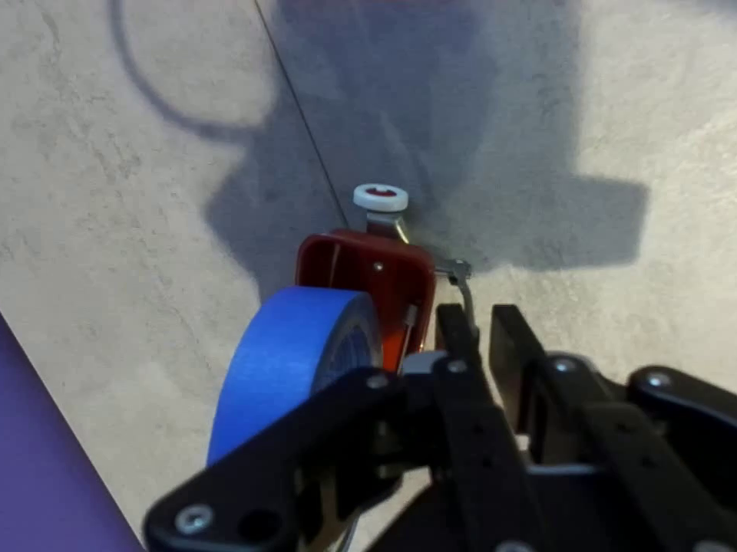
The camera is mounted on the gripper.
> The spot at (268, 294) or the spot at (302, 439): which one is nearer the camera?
It's the spot at (302, 439).
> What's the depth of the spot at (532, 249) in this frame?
Maybe 21.8 cm.
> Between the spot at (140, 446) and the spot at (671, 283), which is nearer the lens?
The spot at (671, 283).
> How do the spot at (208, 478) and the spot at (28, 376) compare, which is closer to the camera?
The spot at (208, 478) is in front.
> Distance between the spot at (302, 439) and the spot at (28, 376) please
Looks like 31.2 cm.
